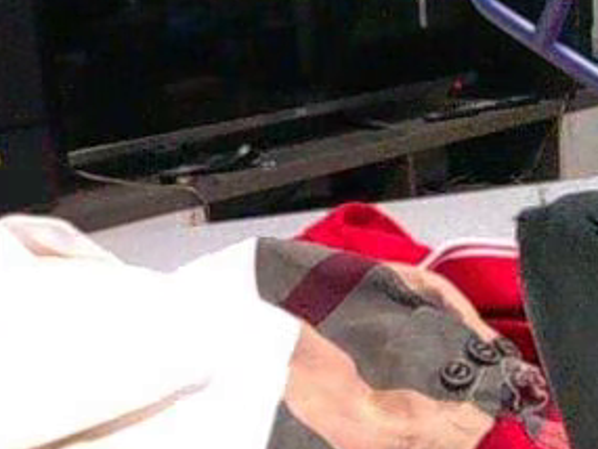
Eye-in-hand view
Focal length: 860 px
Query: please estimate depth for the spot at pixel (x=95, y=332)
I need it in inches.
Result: Around 11.0 inches.
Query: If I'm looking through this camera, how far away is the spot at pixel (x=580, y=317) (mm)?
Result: I'd say 93 millimeters.
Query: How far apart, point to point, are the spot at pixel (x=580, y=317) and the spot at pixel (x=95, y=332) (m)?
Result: About 0.210 meters apart.
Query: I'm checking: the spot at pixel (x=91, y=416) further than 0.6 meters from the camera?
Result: no
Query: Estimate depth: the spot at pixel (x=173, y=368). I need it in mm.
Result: Its depth is about 251 millimeters.
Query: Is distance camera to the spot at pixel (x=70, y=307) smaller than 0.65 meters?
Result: yes
